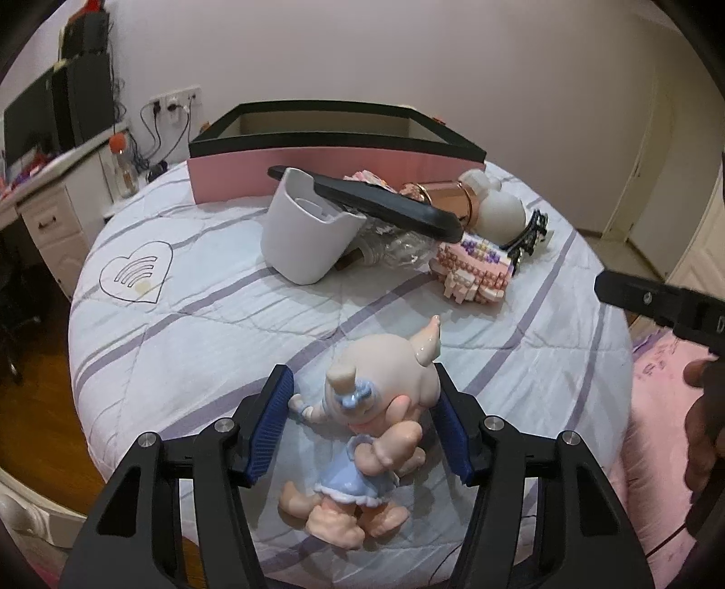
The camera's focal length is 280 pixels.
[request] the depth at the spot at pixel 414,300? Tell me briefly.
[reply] Seen from the camera, the spot at pixel 414,300 lies at a depth of 0.160m.
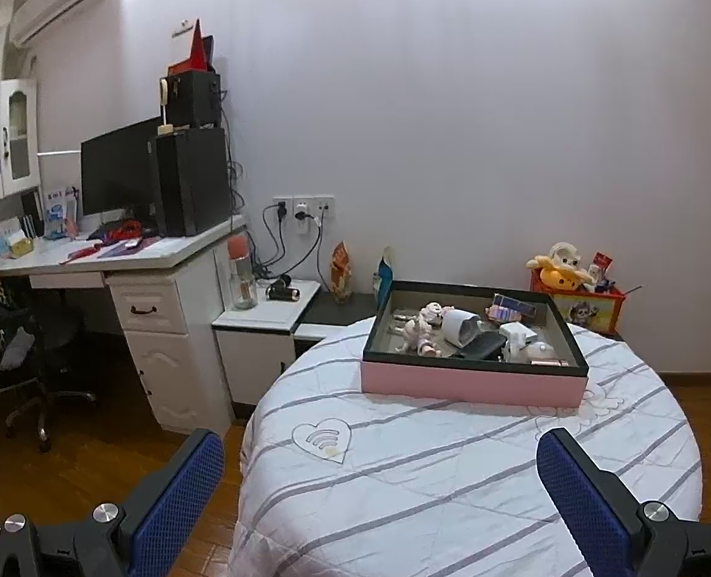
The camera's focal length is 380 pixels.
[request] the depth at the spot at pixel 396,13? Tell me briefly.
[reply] Seen from the camera, the spot at pixel 396,13 lies at a depth of 1.123m.
